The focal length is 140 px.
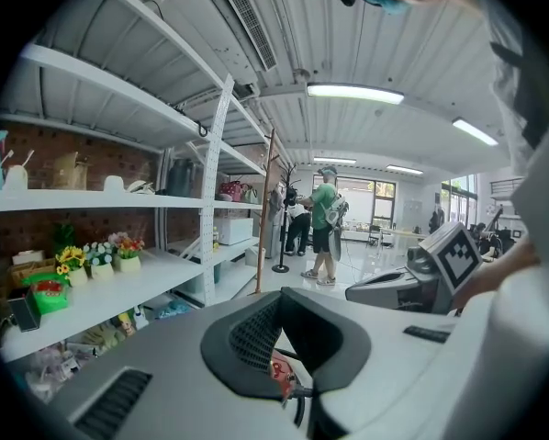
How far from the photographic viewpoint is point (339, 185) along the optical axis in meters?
5.220

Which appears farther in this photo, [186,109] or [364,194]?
[364,194]

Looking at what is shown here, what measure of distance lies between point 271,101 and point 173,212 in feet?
7.680

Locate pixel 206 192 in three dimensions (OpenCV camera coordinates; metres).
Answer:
(-0.426, -0.173, 0.817)

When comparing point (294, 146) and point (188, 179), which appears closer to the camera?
point (188, 179)

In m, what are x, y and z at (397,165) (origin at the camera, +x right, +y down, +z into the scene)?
(3.669, -1.679, 3.147)

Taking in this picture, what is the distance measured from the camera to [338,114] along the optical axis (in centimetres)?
212.6

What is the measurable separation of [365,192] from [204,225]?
598.1 centimetres

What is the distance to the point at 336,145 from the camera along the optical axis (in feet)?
10.586

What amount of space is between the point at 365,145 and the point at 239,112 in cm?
352.8

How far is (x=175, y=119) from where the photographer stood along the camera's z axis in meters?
0.514

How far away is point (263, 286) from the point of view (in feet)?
5.606

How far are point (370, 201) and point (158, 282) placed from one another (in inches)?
251.61

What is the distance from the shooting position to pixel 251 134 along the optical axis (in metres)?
1.480

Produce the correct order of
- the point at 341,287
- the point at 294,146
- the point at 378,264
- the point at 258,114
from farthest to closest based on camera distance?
the point at 294,146
the point at 378,264
the point at 258,114
the point at 341,287

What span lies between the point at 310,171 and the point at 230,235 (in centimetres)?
475.4

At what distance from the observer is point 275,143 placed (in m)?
2.988

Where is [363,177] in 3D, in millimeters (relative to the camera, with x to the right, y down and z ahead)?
(3565, -1752, 4906)

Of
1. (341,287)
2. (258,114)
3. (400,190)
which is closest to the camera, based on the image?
(341,287)

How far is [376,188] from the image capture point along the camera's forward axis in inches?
190.20

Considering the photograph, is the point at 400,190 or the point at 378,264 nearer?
the point at 378,264

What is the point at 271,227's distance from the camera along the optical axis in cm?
258.3

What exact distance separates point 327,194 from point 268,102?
6.379 ft
